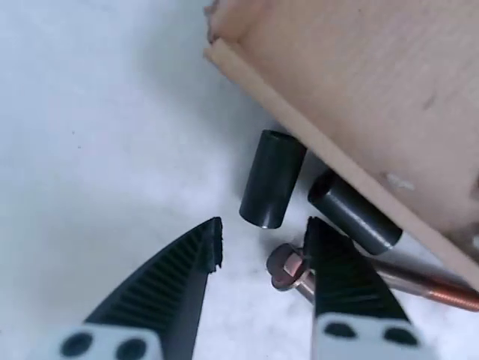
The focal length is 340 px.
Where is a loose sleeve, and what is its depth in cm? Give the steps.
Pixel: (273, 178)
Edge pixels: (249, 173), (293, 187)
Apparent size = sqrt((293 - 249)^2 + (187 - 173)^2) = 46 px
True size ≈ 2.0 cm
Distance from the camera = focal length * true size / apparent size = 340 * 2.0 / 46 = 14.8 cm
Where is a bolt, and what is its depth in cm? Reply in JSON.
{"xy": [286, 268], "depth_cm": 15.1}
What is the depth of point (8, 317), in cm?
18.5
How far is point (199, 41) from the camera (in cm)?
14.5
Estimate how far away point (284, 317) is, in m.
0.179
